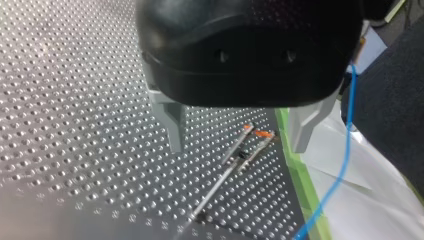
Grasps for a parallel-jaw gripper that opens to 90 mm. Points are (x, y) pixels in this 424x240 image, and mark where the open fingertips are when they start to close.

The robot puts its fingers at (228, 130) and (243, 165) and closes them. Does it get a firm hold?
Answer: Yes

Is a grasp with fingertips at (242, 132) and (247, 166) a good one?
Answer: Yes

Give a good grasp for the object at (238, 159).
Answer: [[222, 142], [269, 157]]

